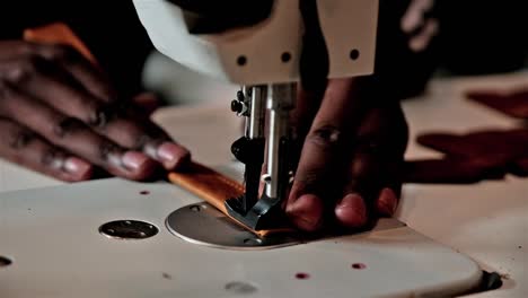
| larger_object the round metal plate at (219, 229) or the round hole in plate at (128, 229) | The round metal plate |
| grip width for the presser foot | 14 mm |
